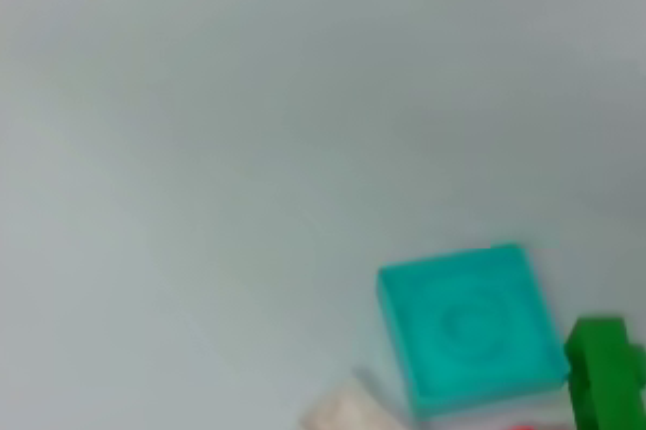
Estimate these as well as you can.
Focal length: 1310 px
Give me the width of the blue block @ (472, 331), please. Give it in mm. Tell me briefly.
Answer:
The physical width of the blue block @ (472, 331) comes out to 32 millimetres.
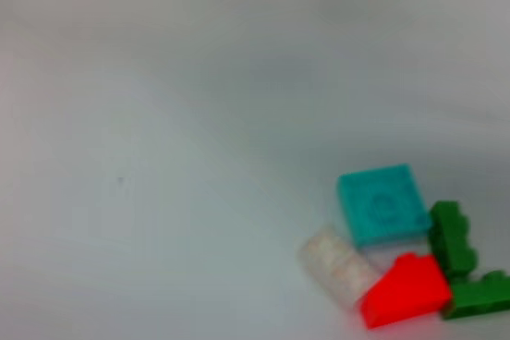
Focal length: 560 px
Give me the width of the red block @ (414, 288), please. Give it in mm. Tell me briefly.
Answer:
The physical width of the red block @ (414, 288) comes out to 22 millimetres.
